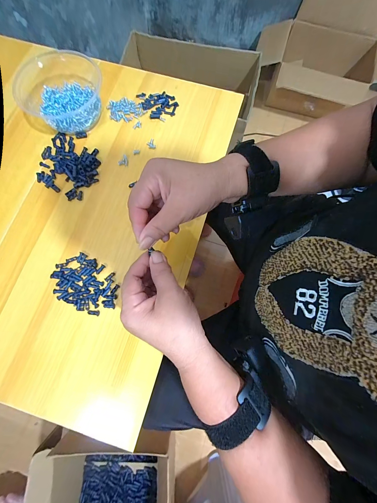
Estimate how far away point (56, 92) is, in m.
0.328
